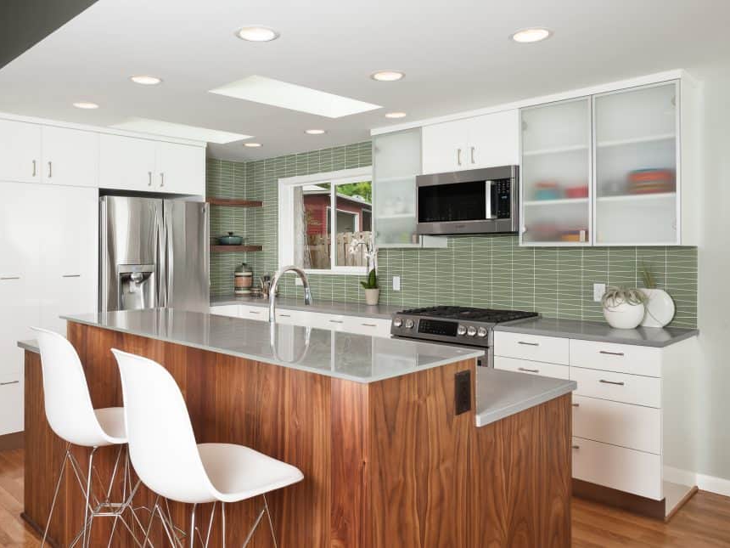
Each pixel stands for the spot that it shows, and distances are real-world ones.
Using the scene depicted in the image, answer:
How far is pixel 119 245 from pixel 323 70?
89.6 inches

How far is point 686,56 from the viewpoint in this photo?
9.99ft

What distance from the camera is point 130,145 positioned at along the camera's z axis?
469cm

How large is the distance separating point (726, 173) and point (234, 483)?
10.3 feet

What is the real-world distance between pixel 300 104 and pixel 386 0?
1.88m

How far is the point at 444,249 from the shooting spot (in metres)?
4.71

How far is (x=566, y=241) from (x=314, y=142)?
237 centimetres

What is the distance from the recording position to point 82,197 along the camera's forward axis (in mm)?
4400

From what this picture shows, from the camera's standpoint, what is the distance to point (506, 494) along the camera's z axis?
203cm

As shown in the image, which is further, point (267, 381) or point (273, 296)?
point (273, 296)

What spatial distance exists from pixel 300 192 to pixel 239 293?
1134mm

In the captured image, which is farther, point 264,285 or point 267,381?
point 264,285

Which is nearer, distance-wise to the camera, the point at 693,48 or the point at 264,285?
the point at 693,48

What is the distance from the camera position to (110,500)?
8.52 ft

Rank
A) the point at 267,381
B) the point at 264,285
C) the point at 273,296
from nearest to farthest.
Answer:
the point at 267,381 < the point at 273,296 < the point at 264,285

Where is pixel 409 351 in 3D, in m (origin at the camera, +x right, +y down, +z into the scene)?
(0.14, 0.24, 1.93)

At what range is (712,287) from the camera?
11.6 feet

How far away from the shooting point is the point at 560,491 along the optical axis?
90.0 inches

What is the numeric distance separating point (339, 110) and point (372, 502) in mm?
3129

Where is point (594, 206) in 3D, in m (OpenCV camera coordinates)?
(1.29, -0.38, 3.58)

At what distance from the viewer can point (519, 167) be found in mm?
3863

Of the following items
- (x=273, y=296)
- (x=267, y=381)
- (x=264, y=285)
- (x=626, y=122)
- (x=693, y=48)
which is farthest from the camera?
(x=264, y=285)

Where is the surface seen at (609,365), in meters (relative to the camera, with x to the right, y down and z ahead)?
(1.25, 0.47, 3.28)
